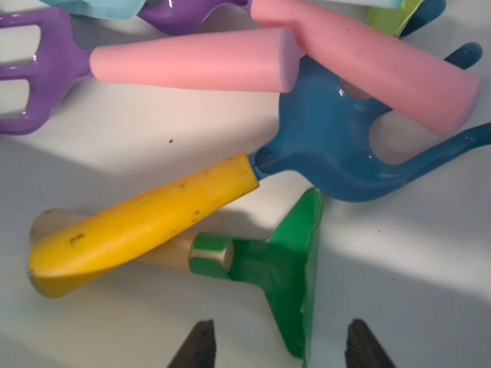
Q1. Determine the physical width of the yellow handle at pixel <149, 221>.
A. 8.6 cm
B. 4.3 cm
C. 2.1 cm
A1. C.

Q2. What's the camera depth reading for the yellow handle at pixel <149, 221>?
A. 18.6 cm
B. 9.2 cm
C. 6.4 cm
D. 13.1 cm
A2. D.

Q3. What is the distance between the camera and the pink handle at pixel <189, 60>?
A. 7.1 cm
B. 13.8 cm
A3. B.

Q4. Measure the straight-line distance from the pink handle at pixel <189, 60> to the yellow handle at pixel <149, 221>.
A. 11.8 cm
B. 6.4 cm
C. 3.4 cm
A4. B.

